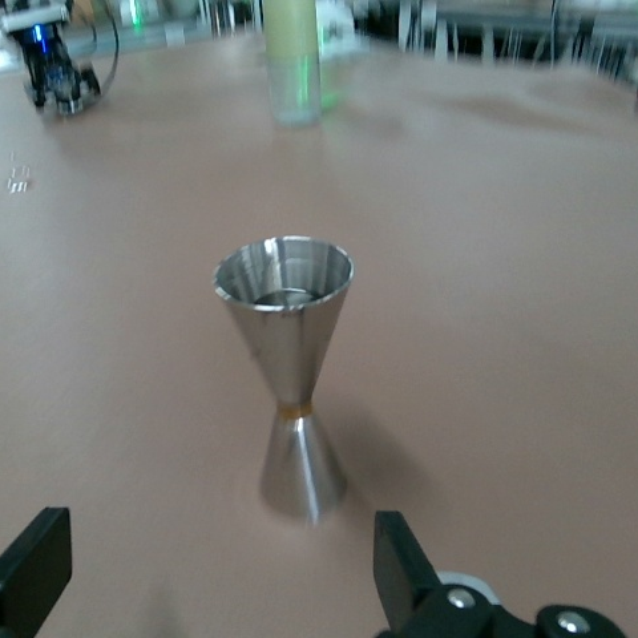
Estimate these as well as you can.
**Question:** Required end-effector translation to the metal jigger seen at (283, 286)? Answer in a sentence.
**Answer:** Expressed in the hand's own frame, the displacement to the metal jigger is 2.0 cm right, 7.4 cm up and 3.0 cm forward.

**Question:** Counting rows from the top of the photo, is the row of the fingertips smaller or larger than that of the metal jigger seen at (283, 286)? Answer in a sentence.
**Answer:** The row number is larger for the fingertips.

